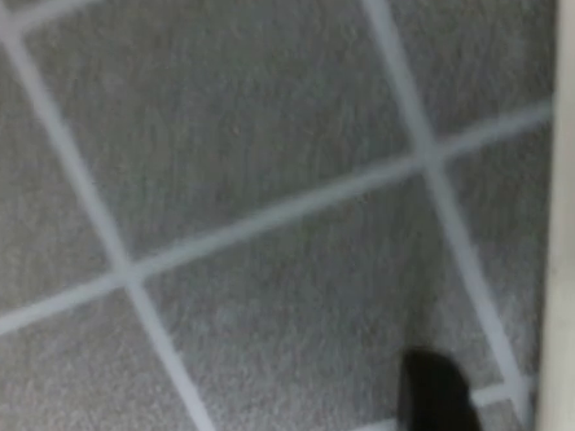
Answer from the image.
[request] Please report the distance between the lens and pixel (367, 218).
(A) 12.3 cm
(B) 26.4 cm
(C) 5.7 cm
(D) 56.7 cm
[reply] (A) 12.3 cm
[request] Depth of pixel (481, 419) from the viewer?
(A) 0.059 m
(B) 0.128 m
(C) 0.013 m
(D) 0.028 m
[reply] (B) 0.128 m
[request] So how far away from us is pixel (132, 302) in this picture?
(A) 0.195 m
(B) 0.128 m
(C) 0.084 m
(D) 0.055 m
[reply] (B) 0.128 m
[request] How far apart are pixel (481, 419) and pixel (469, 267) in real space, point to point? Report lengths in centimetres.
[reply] 2.6 cm
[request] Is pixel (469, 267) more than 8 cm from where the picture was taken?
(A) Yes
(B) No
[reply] (A) Yes
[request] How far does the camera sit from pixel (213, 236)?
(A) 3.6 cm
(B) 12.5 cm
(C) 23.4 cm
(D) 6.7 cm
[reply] (B) 12.5 cm
